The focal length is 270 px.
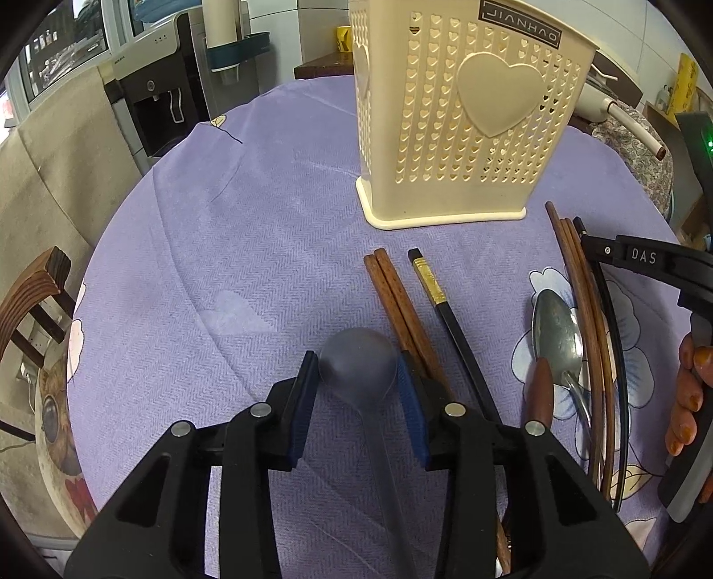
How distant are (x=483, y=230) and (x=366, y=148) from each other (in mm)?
98

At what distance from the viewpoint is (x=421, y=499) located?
91mm

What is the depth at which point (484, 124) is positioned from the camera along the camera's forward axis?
0.379ft

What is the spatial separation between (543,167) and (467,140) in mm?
73

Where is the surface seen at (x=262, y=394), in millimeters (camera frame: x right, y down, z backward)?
(-45, 51, -119)

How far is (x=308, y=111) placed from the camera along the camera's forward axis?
29.0 cm

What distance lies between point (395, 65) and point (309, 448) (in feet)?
0.56

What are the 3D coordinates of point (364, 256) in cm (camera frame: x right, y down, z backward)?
(0.5, -1.8, -15.8)

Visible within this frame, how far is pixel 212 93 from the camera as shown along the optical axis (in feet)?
1.62

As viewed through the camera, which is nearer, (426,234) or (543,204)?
(426,234)

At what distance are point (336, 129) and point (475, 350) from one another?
25.3cm

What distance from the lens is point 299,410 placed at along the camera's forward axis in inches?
3.26

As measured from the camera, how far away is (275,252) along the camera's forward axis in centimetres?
16.6

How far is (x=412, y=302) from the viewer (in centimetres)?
14.6

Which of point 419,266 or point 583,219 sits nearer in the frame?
point 419,266

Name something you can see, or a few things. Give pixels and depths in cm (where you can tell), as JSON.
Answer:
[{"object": "gold band", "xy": [430, 280]}, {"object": "purple floral tablecloth", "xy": [250, 249], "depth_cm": 16.9}, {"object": "metal spoon", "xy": [557, 329], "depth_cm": 11.5}, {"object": "wooden-handled utensil", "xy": [542, 392], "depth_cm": 10.5}, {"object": "translucent grey plastic spoon", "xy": [359, 372], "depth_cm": 11.4}, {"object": "heart", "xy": [501, 93], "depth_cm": 9.8}]

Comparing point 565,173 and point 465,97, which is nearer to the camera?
point 465,97

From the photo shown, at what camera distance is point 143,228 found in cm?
18.7
